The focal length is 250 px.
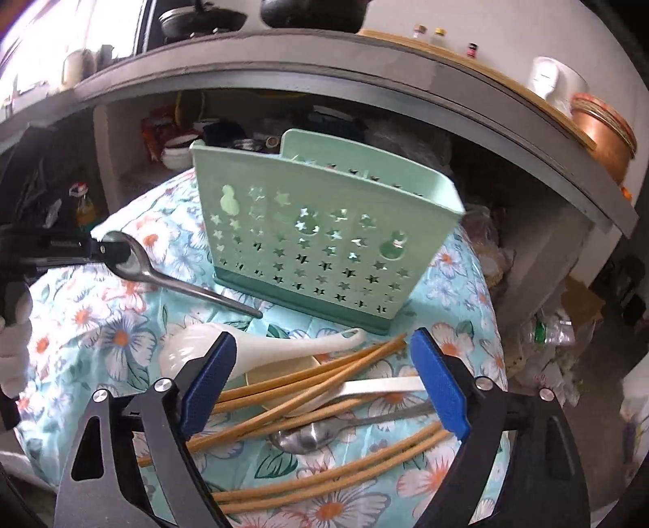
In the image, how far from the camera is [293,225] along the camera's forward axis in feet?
0.55

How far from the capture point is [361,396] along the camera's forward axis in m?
0.17

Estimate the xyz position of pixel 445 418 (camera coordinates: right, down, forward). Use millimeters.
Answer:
(45, 54, 71)

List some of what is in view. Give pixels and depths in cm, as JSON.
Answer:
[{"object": "white ceramic spoon", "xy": [260, 349], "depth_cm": 17.6}]

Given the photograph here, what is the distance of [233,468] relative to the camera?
12.0 cm

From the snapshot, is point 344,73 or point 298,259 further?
point 344,73

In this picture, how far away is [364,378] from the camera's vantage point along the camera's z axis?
0.622 feet

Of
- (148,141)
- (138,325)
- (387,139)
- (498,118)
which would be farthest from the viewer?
(148,141)

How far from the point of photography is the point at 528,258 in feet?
1.44

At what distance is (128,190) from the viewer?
73.9 centimetres

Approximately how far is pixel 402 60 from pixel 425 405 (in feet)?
1.41

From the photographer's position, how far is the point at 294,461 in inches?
5.23

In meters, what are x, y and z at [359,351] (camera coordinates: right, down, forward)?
(0.031, 0.069, 0.198)

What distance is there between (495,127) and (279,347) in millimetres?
419

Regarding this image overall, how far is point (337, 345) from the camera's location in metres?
0.20

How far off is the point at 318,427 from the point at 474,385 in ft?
0.40

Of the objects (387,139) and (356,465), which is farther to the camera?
(387,139)

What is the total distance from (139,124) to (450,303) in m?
1.10
